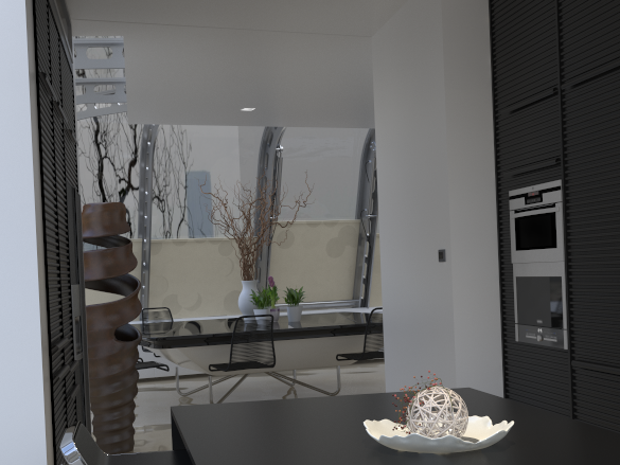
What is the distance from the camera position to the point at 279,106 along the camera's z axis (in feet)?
30.7

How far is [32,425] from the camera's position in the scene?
131 inches

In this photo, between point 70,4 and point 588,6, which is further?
point 70,4

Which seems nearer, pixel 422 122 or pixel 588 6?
pixel 588 6

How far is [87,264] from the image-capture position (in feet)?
21.8

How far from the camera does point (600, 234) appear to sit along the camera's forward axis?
4.23 meters

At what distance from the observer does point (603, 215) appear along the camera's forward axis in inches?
166

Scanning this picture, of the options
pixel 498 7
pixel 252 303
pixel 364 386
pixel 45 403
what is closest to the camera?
pixel 45 403

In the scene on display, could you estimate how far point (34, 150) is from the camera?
3438mm

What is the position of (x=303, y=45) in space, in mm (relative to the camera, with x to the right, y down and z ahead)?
(-50, -1351, 6889)

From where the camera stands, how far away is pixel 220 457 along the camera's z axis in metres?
2.11

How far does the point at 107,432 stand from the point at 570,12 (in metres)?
4.22

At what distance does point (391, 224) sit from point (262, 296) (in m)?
2.98

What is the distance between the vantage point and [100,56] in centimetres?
836

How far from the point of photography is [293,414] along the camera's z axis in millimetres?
2710

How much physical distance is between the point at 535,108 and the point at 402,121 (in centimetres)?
137

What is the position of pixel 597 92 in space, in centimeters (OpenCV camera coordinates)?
(125, -61, 423)

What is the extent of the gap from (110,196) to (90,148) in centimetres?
63

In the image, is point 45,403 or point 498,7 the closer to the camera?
point 45,403

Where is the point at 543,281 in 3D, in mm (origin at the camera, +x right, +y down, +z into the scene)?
(1164, 247, 4772)

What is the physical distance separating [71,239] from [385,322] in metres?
2.52

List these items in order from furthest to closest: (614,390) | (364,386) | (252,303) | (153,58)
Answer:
(364,386)
(252,303)
(153,58)
(614,390)

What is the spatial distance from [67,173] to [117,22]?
1382mm
